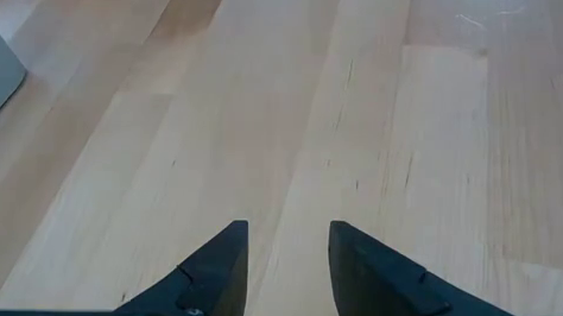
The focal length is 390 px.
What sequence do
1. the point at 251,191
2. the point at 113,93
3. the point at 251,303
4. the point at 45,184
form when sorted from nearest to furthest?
the point at 251,303, the point at 251,191, the point at 45,184, the point at 113,93

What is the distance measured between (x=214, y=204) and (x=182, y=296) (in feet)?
0.459

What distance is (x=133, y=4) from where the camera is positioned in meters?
0.320

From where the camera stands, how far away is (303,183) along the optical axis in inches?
7.95

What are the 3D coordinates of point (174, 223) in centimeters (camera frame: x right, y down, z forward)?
(-5.7, 3.5, 19.8)

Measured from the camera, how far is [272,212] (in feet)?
0.640

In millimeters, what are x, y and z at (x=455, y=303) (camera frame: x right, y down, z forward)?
(29, 25, 67)

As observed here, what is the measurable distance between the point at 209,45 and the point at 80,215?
14.5 cm

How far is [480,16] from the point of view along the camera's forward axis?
25.5 cm

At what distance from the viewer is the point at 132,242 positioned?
19.4cm

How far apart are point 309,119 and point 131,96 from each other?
124 mm

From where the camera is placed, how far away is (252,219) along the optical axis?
7.65 inches

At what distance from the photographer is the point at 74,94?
0.267 meters

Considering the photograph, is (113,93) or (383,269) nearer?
(383,269)

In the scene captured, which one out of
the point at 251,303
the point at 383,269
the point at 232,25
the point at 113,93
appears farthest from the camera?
the point at 232,25

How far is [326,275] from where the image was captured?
0.571 feet

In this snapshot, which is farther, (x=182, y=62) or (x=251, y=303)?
(x=182, y=62)

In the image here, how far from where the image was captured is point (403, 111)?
221 millimetres

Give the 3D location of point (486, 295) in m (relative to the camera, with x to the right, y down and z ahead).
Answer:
(0.084, 0.056, 0.162)

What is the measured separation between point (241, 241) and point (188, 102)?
17.0 centimetres

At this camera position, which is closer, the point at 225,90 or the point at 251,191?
the point at 251,191

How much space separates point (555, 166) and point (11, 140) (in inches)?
12.57

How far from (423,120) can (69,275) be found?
20.5 cm
